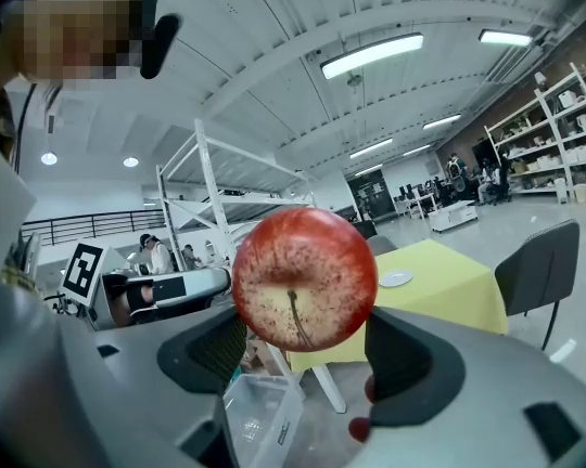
(1) Which is further off, point (270, 139) or point (382, 170)?
Solution: point (382, 170)
(2) What distance separates point (304, 79) from the camera?
Solution: 1.66 m
(3) How far off is point (366, 213) from whoever took this picture?
Solution: 5.04 m
(4) So how far away from us is point (212, 109) in this picture?
Solution: 1.51 m
(5) Now determine: point (272, 161) or point (163, 280), which is farther from the camera?
Solution: point (272, 161)
